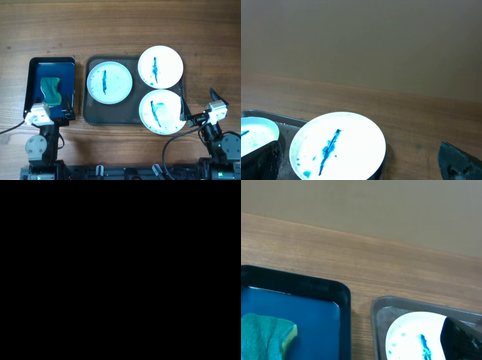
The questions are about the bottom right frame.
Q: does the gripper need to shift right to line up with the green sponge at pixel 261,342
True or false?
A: False
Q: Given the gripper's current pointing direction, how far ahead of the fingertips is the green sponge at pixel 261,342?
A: Approximately 0.093 m.
